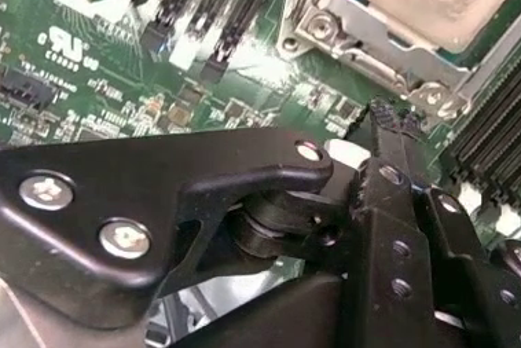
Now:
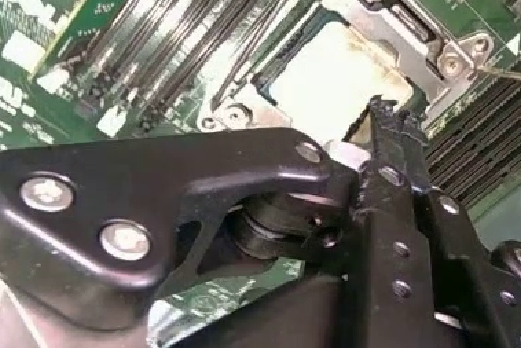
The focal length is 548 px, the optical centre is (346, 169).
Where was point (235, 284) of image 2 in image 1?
hidden
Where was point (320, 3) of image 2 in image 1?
out of view
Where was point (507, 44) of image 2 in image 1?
out of view
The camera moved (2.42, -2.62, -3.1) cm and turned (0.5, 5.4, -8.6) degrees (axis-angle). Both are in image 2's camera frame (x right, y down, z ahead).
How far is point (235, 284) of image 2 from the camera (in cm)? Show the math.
In image 1: hidden, so can't triangulate
Depth ~ 26.4 cm
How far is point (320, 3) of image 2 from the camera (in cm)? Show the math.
In image 1: out of view, so can't triangulate
Depth ~ 18.7 cm
